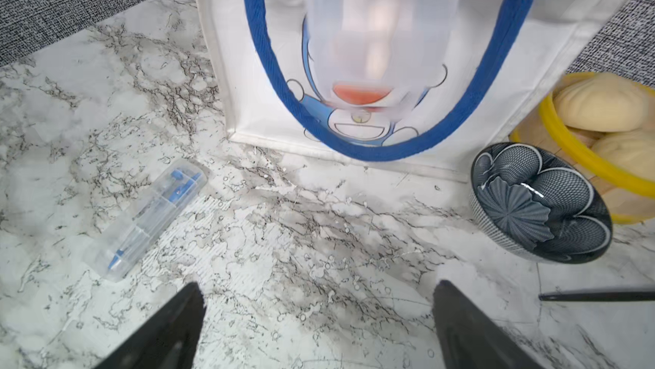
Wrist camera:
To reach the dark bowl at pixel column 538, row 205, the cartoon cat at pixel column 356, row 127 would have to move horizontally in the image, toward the right.
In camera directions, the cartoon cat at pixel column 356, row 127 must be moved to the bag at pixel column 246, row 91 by 5 inches to the left, 2 inches up and 1 inch forward.
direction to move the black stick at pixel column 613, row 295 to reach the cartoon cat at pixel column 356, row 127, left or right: left
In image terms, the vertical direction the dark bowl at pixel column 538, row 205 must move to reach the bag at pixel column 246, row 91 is up.
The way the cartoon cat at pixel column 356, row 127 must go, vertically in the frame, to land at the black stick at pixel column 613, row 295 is down.
